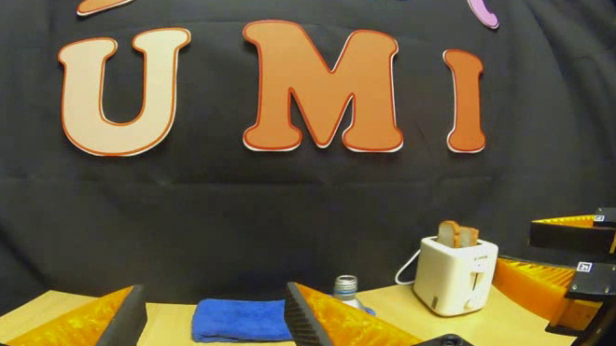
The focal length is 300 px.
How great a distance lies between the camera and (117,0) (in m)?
0.500

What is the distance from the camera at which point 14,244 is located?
42.4 cm

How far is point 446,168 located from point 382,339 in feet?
2.223

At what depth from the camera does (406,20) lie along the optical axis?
2.139 feet

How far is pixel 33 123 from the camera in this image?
44.8cm

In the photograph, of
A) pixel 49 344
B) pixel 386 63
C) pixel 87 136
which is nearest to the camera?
pixel 49 344

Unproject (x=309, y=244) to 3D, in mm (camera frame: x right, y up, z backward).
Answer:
(9, -176, -638)

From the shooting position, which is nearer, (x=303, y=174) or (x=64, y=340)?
(x=64, y=340)

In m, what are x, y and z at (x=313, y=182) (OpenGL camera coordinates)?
(0.011, -0.022, -0.622)

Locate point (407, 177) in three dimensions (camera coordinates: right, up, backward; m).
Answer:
(0.232, -0.013, -0.663)

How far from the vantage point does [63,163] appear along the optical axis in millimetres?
483

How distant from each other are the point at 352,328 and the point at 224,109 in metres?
0.547

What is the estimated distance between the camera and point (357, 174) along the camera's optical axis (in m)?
0.642

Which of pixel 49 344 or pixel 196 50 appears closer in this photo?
pixel 49 344

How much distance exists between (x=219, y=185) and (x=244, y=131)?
13.2 centimetres

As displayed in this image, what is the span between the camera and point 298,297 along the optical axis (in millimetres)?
133

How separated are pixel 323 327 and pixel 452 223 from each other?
0.620 m

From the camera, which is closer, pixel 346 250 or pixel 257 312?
pixel 257 312

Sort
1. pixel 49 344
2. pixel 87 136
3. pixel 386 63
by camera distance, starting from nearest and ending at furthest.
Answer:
pixel 49 344
pixel 87 136
pixel 386 63

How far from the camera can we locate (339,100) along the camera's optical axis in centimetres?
61.1

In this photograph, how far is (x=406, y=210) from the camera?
2.214ft

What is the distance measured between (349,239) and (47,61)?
2.821 ft

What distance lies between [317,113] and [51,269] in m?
0.736
